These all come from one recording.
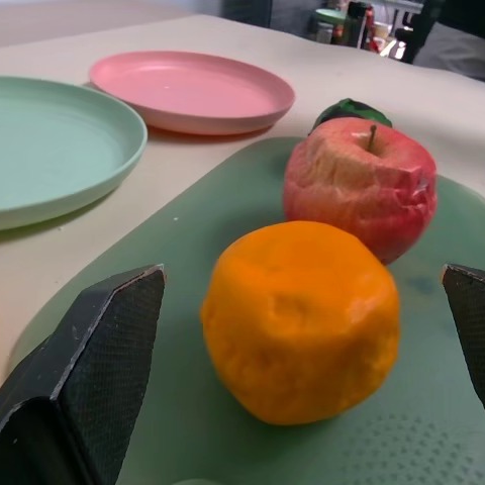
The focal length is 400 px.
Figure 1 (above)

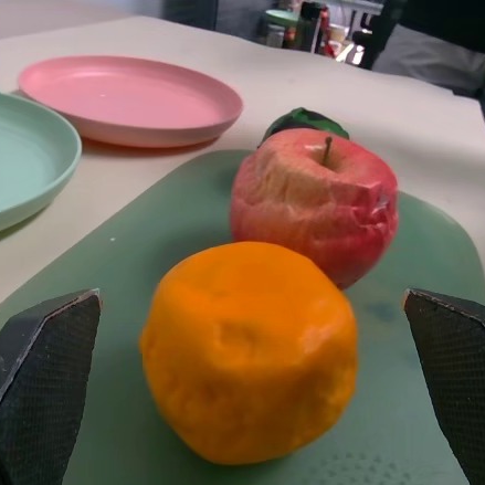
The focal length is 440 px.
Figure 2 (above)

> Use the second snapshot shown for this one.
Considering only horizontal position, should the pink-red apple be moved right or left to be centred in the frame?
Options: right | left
left
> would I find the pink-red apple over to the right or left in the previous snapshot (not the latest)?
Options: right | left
right
